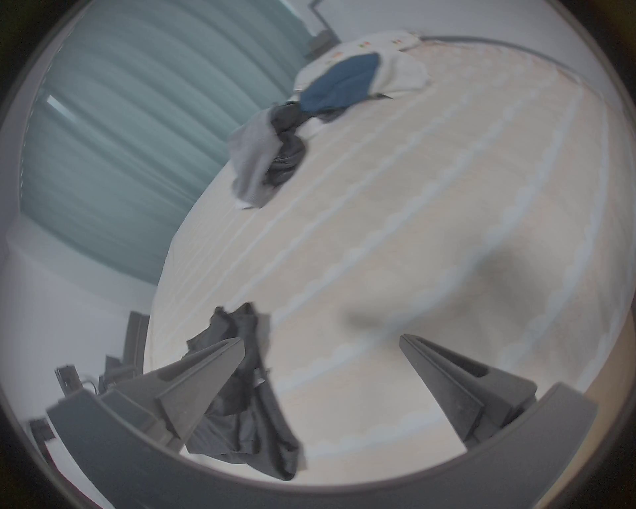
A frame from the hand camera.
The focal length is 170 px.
How much distance separates the camera from the spot at pixel (298, 326)? Use inches. Number only.
7.1
What's the camera-distance offset of the spot at pixel (231, 196) beyond the spot at pixel (277, 280)? Use inches. Number only.
11.8
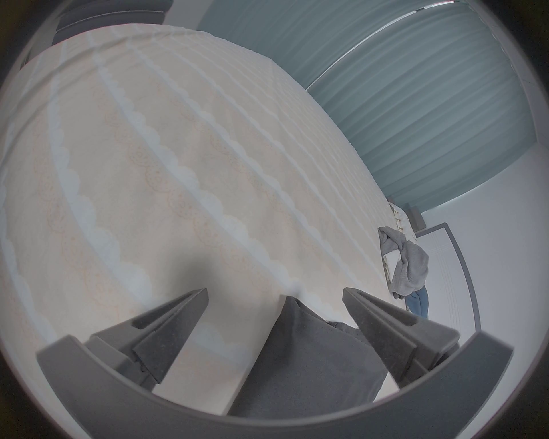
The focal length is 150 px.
How much distance separates the camera from the spot at pixel (293, 313)? Use inches. Number only.
4.5
What's the camera-distance offset of the spot at pixel (397, 163) beyond the spot at pixel (294, 294)? Use inches. Number only.
36.8
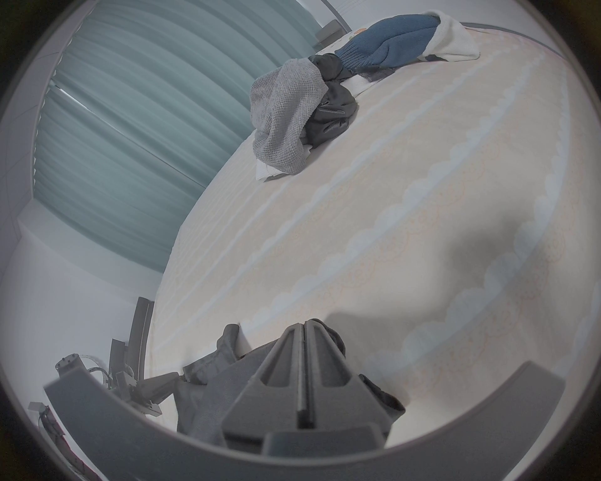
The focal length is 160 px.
How much distance separates the camera from the spot at pixel (333, 139)? Use inches. Number only.
8.1
